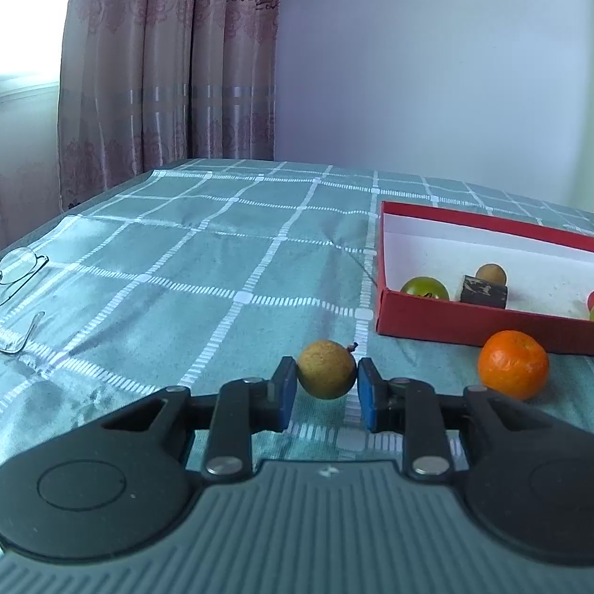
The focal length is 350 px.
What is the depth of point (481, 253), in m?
0.343
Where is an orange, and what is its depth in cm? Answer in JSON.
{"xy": [513, 371], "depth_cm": 16.5}
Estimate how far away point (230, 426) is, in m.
0.075
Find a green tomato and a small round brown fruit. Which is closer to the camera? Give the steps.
Green tomato: at (426, 288), depth: about 22.0 cm
Small round brown fruit: at (326, 369), depth: about 14.2 cm
Depths: 14.2 < 22.0
Closer: small round brown fruit
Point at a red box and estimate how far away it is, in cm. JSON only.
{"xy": [517, 327], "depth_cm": 19.9}
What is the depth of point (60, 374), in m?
0.156
